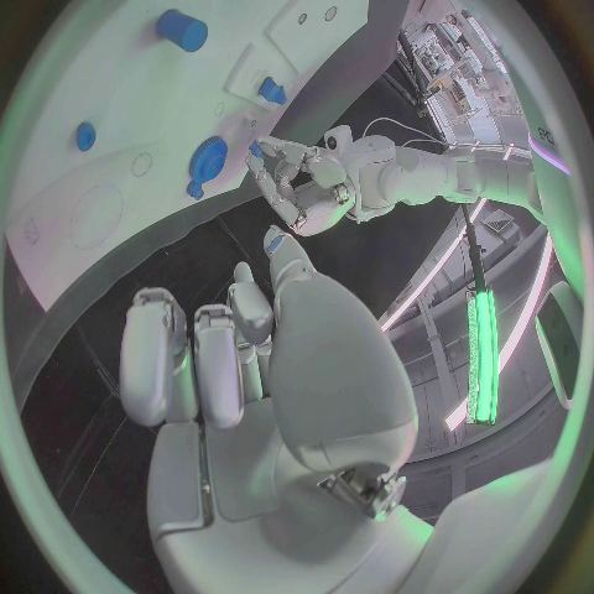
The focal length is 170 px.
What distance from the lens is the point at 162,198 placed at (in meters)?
0.17

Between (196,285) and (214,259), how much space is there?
0.17 metres

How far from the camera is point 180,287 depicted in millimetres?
671

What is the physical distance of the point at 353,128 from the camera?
514 mm

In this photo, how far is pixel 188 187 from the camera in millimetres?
198

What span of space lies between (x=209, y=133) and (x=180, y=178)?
6.3 centimetres

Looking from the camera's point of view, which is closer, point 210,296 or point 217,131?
point 217,131

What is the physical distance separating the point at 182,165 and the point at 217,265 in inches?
28.63

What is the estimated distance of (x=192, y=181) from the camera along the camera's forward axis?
0.20m

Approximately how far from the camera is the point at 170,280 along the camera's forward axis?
2.123 feet

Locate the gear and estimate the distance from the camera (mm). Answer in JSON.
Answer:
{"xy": [207, 162], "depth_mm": 178}

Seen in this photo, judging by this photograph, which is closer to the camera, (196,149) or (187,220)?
(196,149)

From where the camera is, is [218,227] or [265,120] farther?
[218,227]

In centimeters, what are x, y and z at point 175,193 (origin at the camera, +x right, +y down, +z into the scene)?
(-16.5, -11.6, 18.5)

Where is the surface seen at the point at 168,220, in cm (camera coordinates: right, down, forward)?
(-20.5, -10.1, 22.4)

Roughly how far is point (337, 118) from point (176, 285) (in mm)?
894

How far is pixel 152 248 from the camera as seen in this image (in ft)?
0.73

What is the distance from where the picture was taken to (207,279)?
77.6cm
